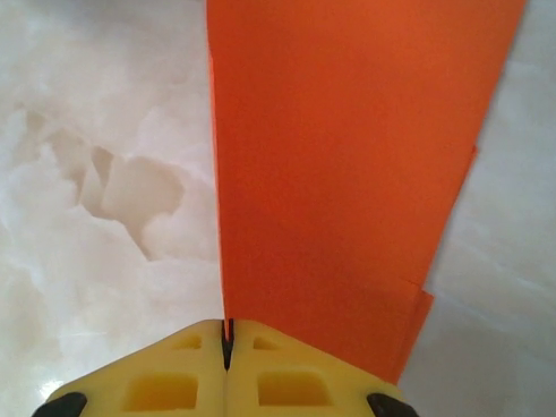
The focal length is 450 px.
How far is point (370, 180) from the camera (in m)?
0.123
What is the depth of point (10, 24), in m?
0.190
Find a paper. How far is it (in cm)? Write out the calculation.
Pixel: (364, 30)
Opposite edges: (213, 93), (465, 173)
Size in pixels = √((465 − 213)² + (173 − 93)²) = 264 px
Actual size ≈ 7.9 cm
Distance = focal length × actual size / size in pixels = 450 × 7.9 / 264 = 13.5 cm
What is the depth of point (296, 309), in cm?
11.9
